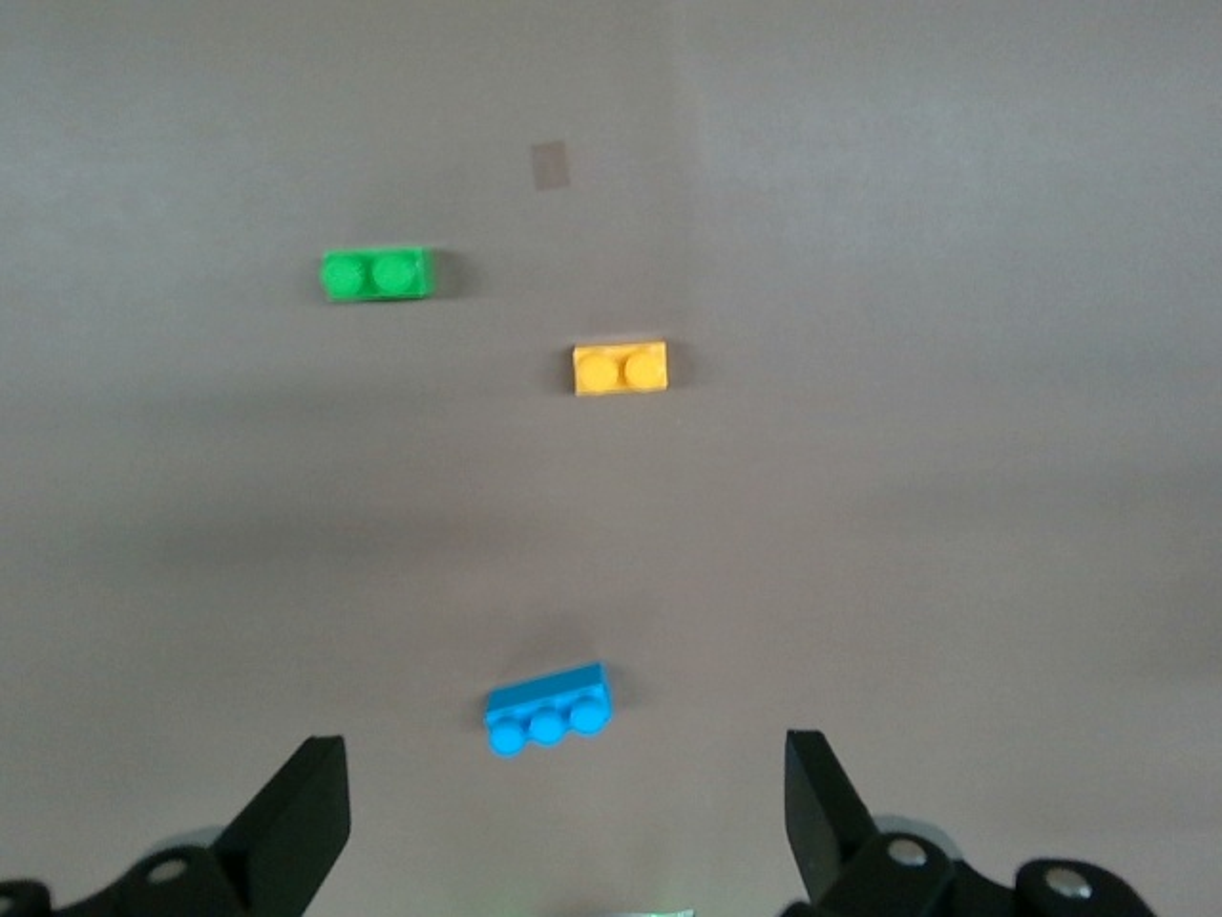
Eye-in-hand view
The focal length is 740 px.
| the orange-yellow two-stud yellow block grip opening | 32 mm. |
| max dimension of the orange-yellow two-stud yellow block | 62 mm. |
| the green two-stud brick depth estimate | 465 mm. |
| the orange-yellow two-stud yellow block at 604,367 → the green two-stud brick at 358,276 length | 167 mm. |
